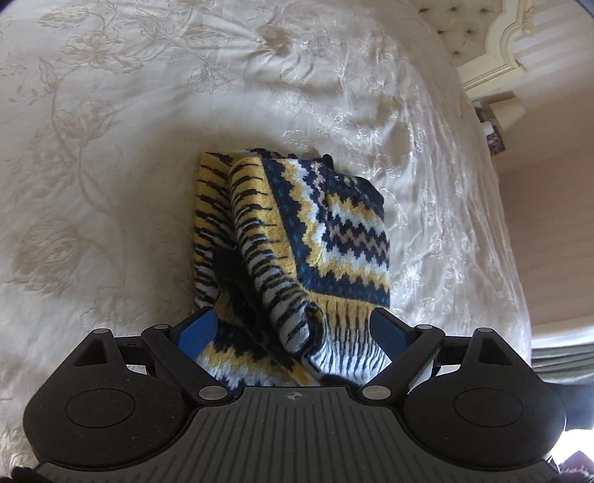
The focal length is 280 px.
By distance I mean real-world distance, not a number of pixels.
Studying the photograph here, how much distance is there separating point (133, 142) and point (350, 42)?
0.512m

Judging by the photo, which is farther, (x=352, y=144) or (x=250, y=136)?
(x=352, y=144)

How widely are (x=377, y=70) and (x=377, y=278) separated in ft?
1.633

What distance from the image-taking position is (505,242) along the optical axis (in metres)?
0.811

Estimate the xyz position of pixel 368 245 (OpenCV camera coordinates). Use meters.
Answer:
(0.076, -0.002, 0.273)

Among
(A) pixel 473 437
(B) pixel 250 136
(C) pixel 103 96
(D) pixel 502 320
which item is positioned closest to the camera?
(A) pixel 473 437

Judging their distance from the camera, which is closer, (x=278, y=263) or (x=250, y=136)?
(x=278, y=263)

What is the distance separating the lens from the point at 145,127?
18.9 cm

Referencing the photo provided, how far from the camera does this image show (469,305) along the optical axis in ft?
1.620

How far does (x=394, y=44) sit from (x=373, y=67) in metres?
0.316

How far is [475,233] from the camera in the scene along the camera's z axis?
0.625 metres

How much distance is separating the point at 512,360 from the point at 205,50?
350 mm

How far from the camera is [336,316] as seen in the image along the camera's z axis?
22.5 cm

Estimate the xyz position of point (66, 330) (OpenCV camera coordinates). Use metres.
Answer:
(-0.152, 0.055, 0.132)

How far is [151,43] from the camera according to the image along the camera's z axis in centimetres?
19.6

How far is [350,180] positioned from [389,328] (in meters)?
0.208

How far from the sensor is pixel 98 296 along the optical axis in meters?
0.152

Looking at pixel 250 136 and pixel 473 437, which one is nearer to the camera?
pixel 473 437

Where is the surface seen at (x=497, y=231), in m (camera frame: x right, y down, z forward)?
(0.717, -0.058, 0.777)

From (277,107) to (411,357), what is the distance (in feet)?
0.949

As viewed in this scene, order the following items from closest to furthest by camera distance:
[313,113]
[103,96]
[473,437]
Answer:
[473,437]
[103,96]
[313,113]

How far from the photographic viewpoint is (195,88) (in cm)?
22.2

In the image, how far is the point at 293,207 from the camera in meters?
0.220
